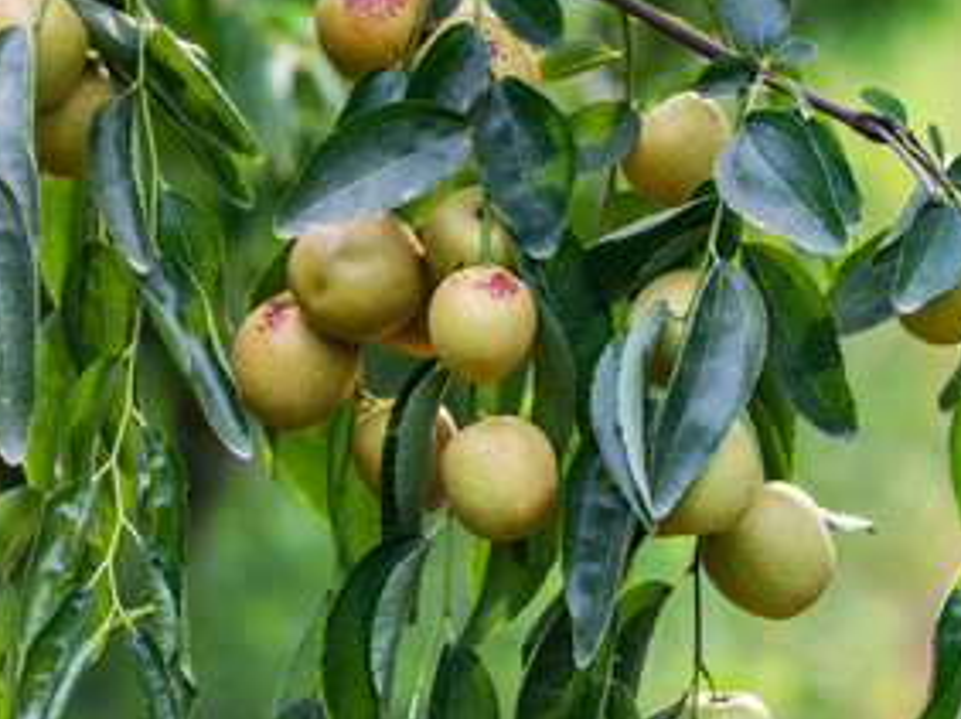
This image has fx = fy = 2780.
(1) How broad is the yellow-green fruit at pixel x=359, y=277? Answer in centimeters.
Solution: ~2.8 cm
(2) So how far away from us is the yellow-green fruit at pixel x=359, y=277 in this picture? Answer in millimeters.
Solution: ~592 mm
